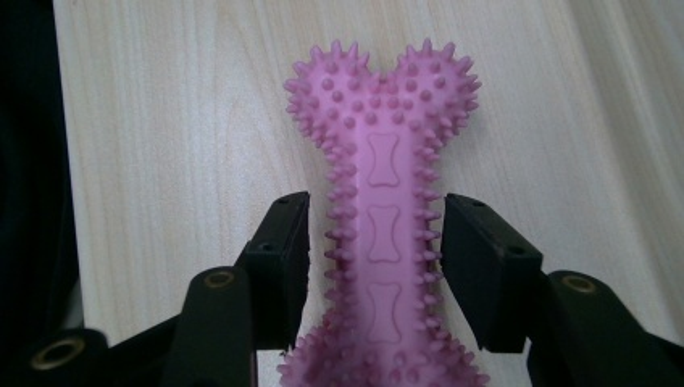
Estimate the distance from the camera to the pink spiky bone-shaped toy at (379, 153). [cm] Use a full sentence.
From where the picture was taken, the pink spiky bone-shaped toy at (379, 153) is about 8.9 cm away.

Checking: how far is point (467, 50) from my camera right now, in cm? Use a full sentence.
From where the picture was taken, point (467, 50) is about 13.0 cm away.

Estimate the real-world distance between point (286, 183) and point (223, 76). [cm] Use a full sentence.
The segment joining point (286, 183) and point (223, 76) has a length of 4.9 cm.

Say the depth of point (286, 183). [cm] Use a full sentence.
Point (286, 183) is at a depth of 12.8 cm.

